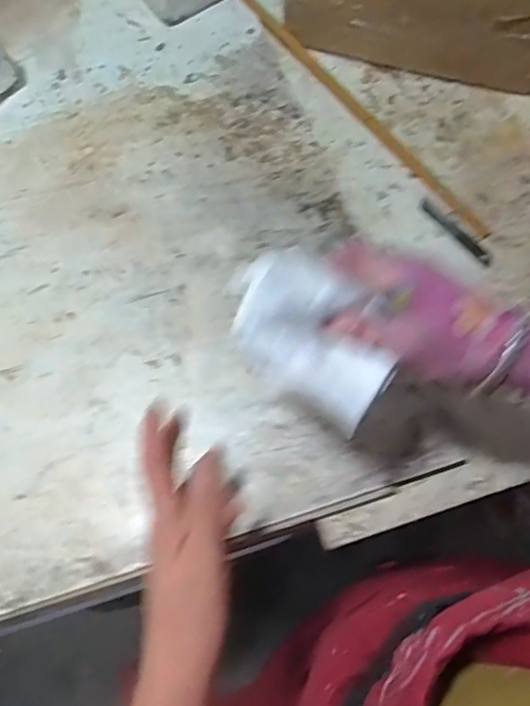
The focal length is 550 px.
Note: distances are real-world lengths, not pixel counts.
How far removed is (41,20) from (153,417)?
63.5 centimetres

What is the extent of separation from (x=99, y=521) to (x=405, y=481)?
10.27 inches

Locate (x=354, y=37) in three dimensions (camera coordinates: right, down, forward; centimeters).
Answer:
(10.9, -38.6, 65.2)

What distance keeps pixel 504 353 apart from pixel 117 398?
331mm

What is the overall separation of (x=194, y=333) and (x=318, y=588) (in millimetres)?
614

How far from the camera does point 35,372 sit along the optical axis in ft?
1.68

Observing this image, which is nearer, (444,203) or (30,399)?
(30,399)

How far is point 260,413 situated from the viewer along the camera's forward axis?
49.4cm

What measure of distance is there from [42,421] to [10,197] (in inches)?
10.51

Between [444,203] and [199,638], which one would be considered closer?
[199,638]

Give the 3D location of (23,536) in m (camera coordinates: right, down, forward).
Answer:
(-0.204, 0.154, 0.460)

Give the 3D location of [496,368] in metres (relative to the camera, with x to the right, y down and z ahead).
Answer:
(0.135, 0.008, 0.327)

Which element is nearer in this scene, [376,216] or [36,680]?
[376,216]

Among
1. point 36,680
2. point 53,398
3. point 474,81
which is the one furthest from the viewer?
point 36,680

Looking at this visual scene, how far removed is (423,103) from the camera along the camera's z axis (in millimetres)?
651

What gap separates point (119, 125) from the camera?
63.1cm

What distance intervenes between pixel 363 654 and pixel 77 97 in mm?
653

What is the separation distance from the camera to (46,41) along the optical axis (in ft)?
2.24

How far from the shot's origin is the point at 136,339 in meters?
0.53

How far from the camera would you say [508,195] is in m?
0.59

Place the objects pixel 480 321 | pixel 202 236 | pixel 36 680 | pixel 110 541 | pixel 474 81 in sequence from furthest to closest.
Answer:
pixel 36 680 > pixel 474 81 > pixel 202 236 > pixel 110 541 > pixel 480 321

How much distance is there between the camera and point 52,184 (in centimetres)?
59.7

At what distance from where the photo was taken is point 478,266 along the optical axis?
56.4 cm
